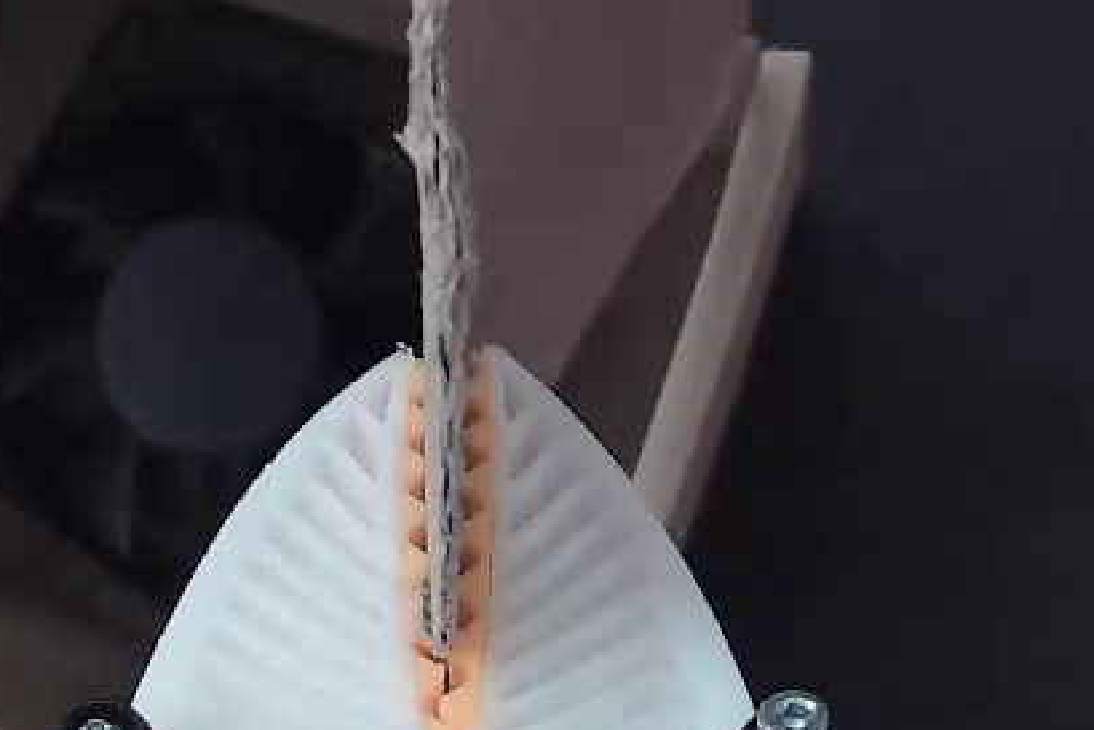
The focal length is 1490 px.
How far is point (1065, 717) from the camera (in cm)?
23.0
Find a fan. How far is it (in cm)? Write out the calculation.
Position in the image: (199, 266)
Edge pixels: (67, 530), (341, 43)
Size in pixels = sqrt((341 - 67)^2 + (530 - 43)^2) = 559 px
Actual size: about 10.6 cm
Distance from the camera = focal length * actual size / size in pixels = 1490 * 10.6 / 559 = 28.3 cm
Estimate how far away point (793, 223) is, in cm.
26.5
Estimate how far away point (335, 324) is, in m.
0.266
